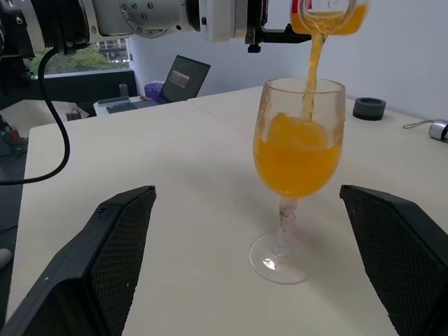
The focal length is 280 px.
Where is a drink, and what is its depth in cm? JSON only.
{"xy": [296, 162], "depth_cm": 20.8}
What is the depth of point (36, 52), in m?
0.260
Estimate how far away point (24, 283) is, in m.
0.259
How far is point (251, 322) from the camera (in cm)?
21.9
